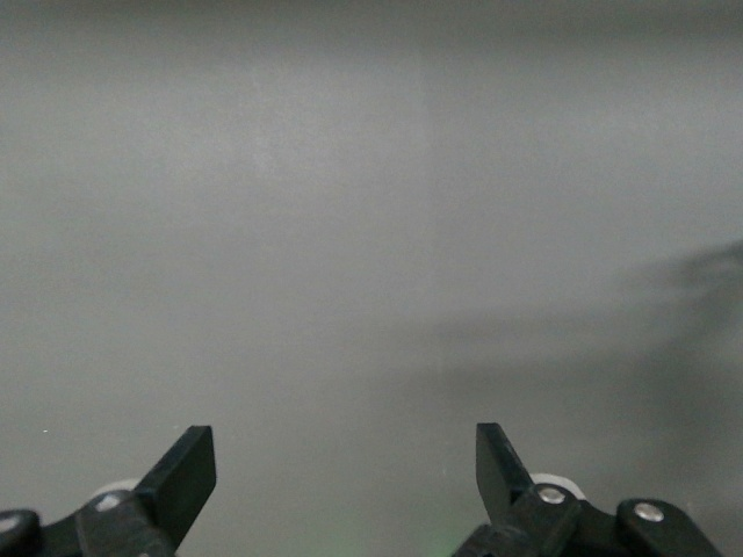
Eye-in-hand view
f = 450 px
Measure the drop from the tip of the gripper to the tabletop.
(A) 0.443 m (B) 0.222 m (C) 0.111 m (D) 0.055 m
(A)
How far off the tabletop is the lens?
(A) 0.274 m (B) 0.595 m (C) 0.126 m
(B)
